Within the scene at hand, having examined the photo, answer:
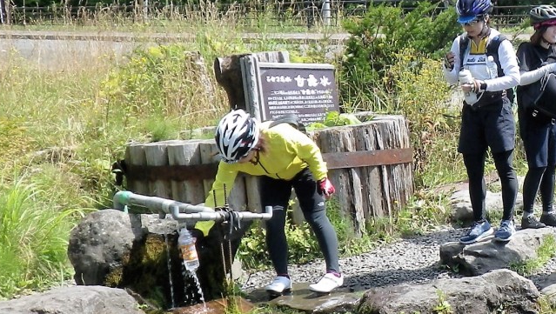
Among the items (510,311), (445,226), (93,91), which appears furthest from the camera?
(93,91)

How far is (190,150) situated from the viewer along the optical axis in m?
6.90

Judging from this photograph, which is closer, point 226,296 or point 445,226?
point 226,296

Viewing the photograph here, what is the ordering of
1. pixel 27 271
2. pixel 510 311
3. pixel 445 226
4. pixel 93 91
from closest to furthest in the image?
1. pixel 510 311
2. pixel 27 271
3. pixel 445 226
4. pixel 93 91

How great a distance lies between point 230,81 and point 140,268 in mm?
2523

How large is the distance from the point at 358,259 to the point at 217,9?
5245mm

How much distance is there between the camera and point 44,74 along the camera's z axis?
9630mm

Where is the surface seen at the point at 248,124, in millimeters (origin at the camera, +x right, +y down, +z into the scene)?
(-178, -193, 5379)

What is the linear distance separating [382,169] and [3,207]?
9.81 ft

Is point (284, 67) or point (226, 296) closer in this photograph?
point (226, 296)

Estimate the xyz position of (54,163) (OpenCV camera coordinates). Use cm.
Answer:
(-194, 6, 776)

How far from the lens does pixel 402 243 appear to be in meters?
7.20

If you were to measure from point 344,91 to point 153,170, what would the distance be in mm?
3099

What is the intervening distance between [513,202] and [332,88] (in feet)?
7.86

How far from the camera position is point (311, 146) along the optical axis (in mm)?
5655

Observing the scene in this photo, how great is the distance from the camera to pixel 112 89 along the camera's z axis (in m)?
9.07

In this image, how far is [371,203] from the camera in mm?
7279

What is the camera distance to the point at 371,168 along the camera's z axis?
724 cm

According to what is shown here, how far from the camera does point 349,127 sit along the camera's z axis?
23.3ft

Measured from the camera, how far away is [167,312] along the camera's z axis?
5.28 m

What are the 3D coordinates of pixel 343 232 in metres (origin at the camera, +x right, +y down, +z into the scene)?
(0.52, 0.61, 7.11)

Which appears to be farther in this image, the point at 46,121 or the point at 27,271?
the point at 46,121

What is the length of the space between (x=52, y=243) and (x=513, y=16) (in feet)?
64.2
